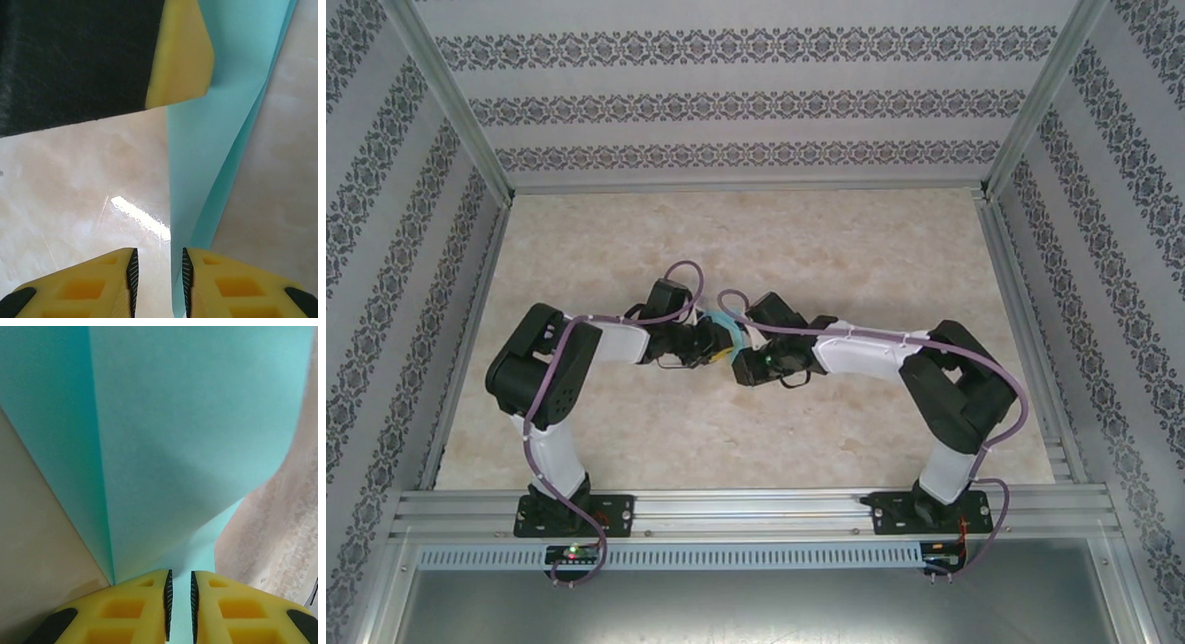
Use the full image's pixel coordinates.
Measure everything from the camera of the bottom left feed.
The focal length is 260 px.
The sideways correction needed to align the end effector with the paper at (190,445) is 0.003 m to the right.
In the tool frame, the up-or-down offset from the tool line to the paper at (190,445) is 0.047 m up.
